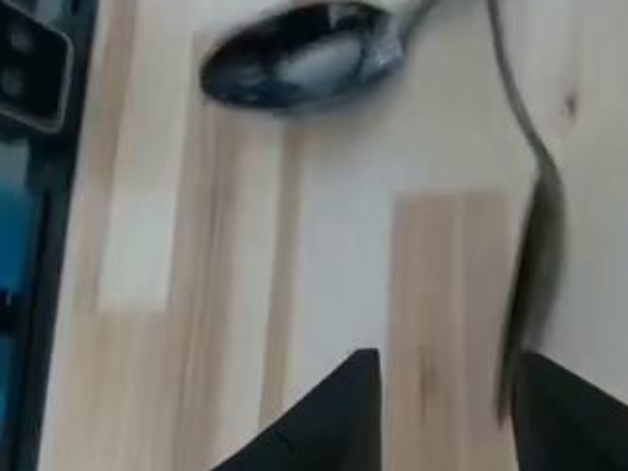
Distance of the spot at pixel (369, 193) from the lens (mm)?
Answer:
201 millimetres.
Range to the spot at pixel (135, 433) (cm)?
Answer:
22.2 centimetres.
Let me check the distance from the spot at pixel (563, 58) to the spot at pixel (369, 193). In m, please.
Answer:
0.072 metres.
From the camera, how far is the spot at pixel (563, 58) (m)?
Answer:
0.181 metres.
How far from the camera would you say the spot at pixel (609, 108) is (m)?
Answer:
0.171 metres.
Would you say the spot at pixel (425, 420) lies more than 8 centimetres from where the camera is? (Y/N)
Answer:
Y.
